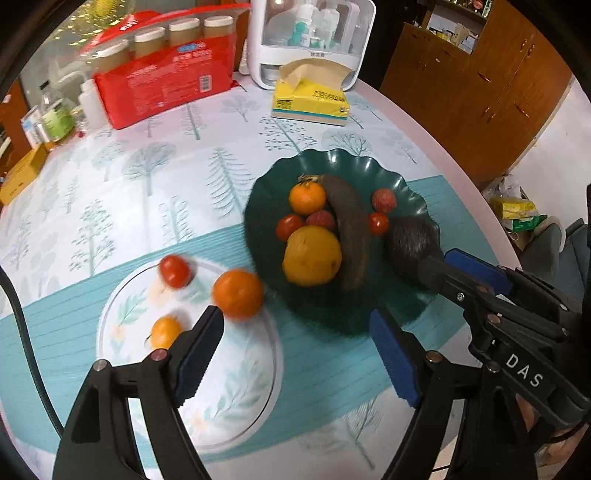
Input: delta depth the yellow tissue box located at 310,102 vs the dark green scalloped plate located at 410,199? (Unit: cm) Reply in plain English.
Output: The distance from the camera to the yellow tissue box located at 310,102 exceeds that to the dark green scalloped plate located at 410,199 by 4.9cm.
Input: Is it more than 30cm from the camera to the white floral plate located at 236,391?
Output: No
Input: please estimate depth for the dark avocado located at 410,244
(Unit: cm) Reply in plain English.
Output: Seen from the camera, the dark avocado located at 410,244 lies at a depth of 20.6cm.
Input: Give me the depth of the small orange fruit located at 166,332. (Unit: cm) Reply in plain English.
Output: From the viewpoint of this photo, the small orange fruit located at 166,332 is 16.1cm away.
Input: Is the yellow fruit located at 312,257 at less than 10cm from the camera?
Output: No
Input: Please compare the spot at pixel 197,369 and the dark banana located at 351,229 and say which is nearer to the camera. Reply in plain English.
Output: Out of the spot at pixel 197,369 and the dark banana located at 351,229, closest to the camera is the spot at pixel 197,369.
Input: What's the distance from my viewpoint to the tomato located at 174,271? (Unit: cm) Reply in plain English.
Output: Along the camera's viewing axis, the tomato located at 174,271 is 18.8cm out.
